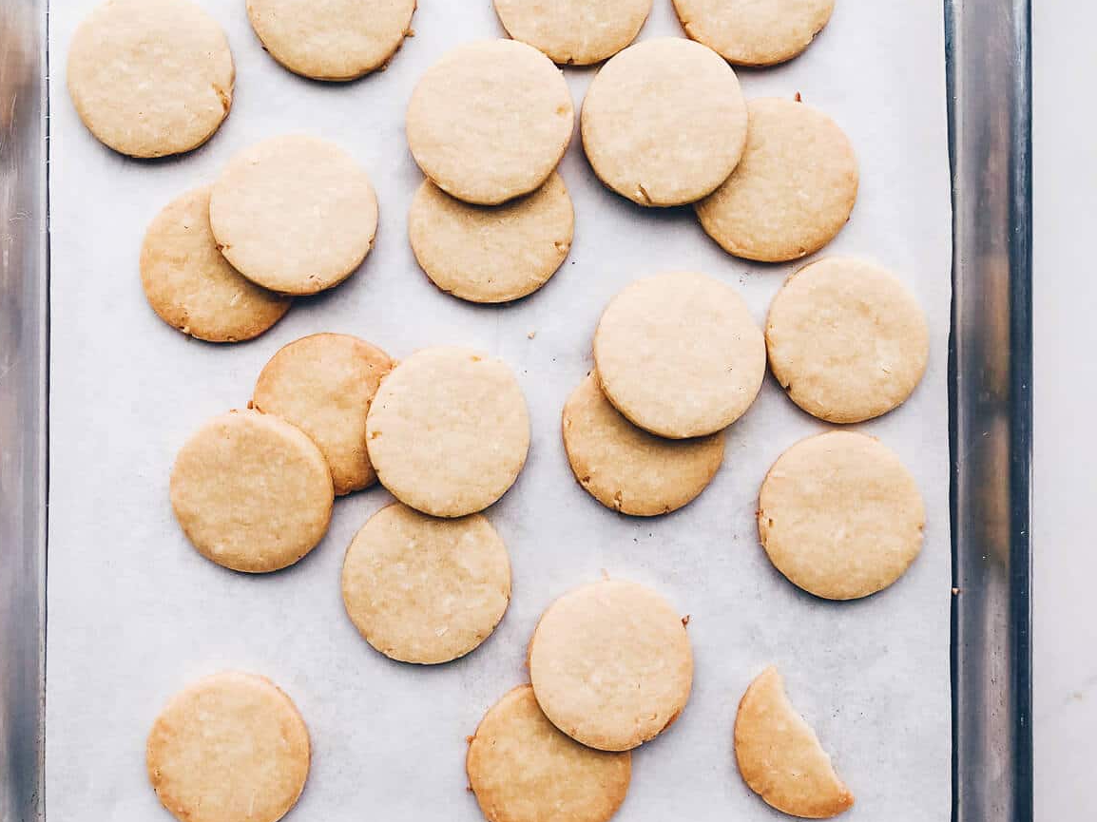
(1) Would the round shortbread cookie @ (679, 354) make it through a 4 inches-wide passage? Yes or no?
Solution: Yes
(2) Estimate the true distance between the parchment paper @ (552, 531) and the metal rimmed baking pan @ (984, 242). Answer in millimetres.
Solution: 165 millimetres
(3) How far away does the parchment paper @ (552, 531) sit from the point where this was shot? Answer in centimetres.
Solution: 55.1 centimetres
